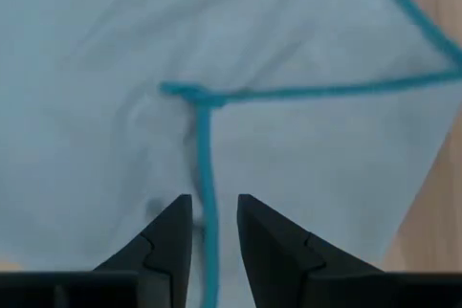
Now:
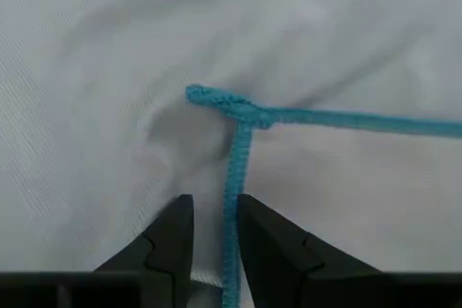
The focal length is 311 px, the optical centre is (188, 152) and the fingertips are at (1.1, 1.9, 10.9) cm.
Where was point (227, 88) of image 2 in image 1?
[186, 81]
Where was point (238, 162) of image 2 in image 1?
[203, 139]
